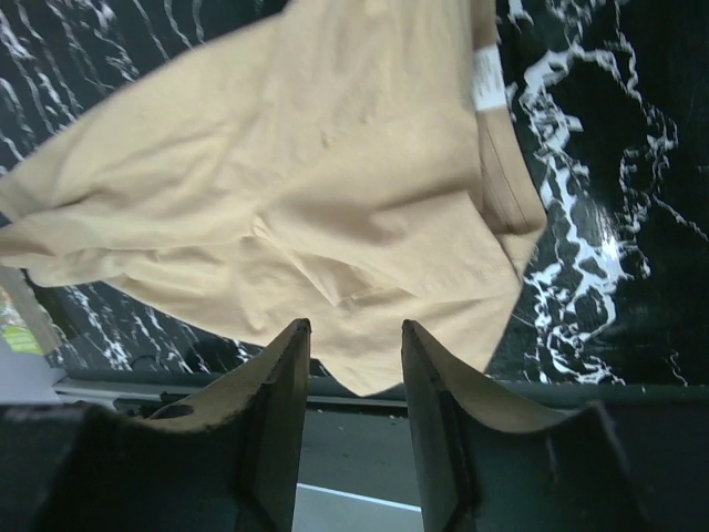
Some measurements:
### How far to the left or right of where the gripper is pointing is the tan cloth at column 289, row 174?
4.9 cm to the left

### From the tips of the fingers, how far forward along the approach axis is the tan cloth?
approx. 17.9 cm

